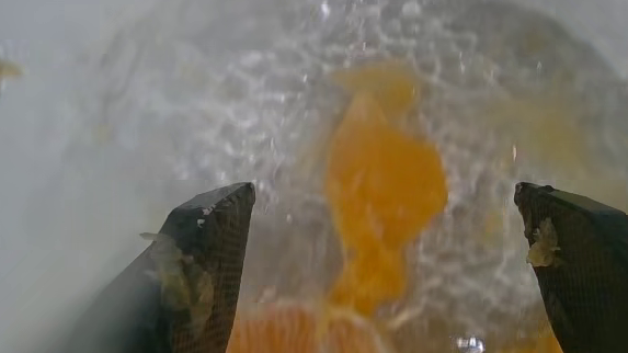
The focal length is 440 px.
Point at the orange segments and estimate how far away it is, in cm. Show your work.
Pixel: (384, 173)
Edges: (326, 185), (420, 231)
Size in pixels = sqrt((420 - 326)^2 + (231 - 185)^2) = 105 px
Physical size: about 2.8 cm
Distance = focal length * physical size / size in pixels = 440 * 2.8 / 105 = 11.7 cm
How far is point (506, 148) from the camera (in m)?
0.110
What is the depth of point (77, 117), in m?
0.147
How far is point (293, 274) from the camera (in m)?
0.113
